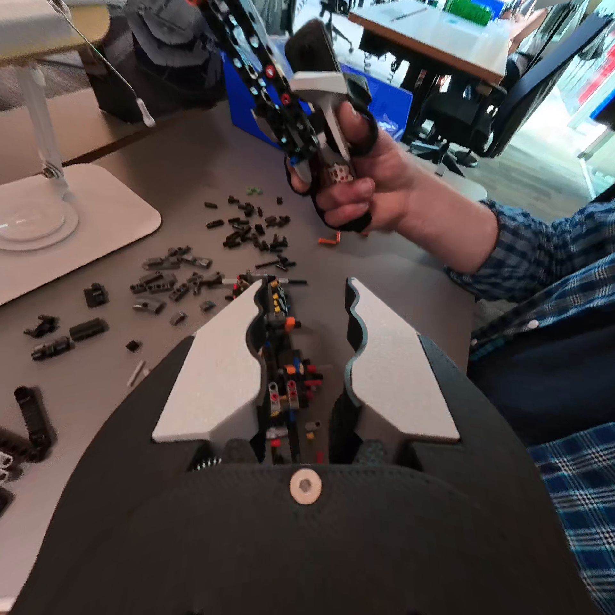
What's the camera depth reading for the spot at pixel column 303, row 228?
It's about 38.4 centimeters away.

The spot at pixel column 268, row 48: more than 10 centimeters from the lens or not?
yes

Tell me if the spot at pixel column 158, row 357 is beyond 41 centimeters from the camera.
no

I want to know how far the spot at pixel column 107, row 173 is from the camera.
Roughly 35.9 centimeters from the viewpoint.

How far off is the spot at pixel column 579, row 528 from whoever took this picture?
The spot at pixel column 579, row 528 sits about 17.9 centimeters away.

depth from camera for the spot at pixel column 79, row 107
That's 43.7 centimeters.

What's the distance from my viewpoint to the spot at pixel column 524, row 65?
196.9 centimeters, roughly.

